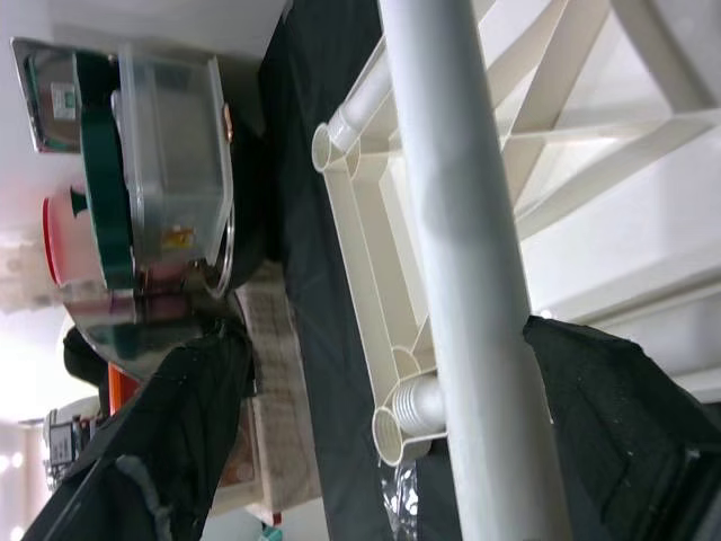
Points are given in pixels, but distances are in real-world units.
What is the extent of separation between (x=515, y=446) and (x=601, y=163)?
0.190m

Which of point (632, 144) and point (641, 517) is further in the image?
point (632, 144)

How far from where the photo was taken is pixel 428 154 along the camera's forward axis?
113 millimetres

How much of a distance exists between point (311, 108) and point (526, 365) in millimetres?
484

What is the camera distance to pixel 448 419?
113mm

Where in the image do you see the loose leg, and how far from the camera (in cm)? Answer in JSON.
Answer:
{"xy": [463, 259], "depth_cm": 10.8}

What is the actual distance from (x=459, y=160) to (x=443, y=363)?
0.049m

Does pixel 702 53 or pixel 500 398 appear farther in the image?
pixel 702 53

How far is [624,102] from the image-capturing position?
0.228 metres

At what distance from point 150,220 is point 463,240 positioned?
1.616 ft

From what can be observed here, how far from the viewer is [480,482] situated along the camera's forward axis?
0.104 metres

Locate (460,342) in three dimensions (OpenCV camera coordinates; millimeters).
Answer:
(22, 16, 108)

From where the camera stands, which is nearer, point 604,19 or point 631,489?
point 631,489

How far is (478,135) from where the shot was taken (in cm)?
11.0

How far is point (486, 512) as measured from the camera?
10.2 cm

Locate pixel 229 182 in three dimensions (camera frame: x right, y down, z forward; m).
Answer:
(-0.156, -0.102, 0.526)

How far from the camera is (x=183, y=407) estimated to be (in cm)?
7.1

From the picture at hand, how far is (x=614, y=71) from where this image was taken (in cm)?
23.4
